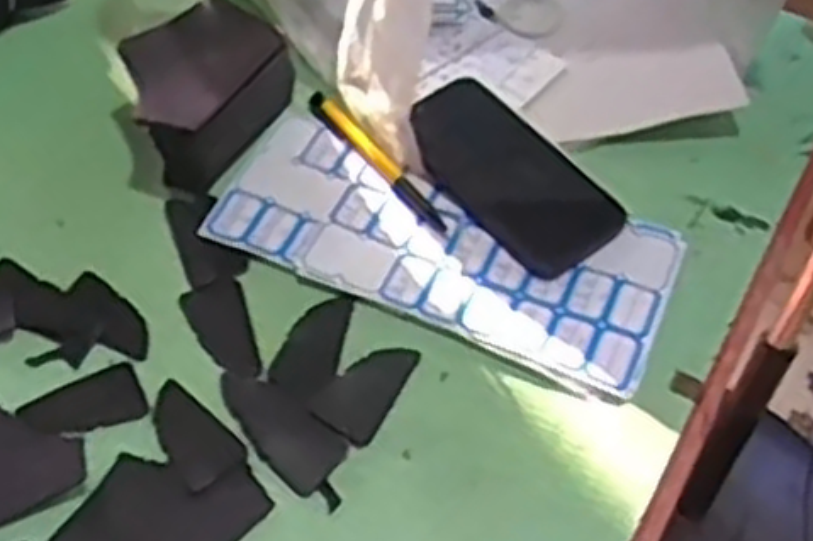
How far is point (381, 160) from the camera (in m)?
0.723
